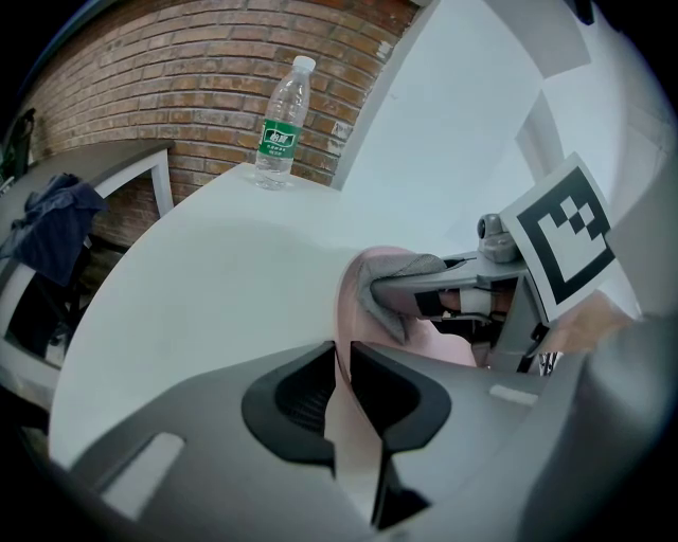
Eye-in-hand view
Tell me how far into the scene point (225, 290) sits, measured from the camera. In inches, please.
Depth: 4.7 in.

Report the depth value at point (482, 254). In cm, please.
10.7 cm, roughly.

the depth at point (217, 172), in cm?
Close to 44.5 cm.

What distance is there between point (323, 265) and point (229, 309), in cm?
Estimated: 11.0 cm.

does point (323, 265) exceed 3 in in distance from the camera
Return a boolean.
True

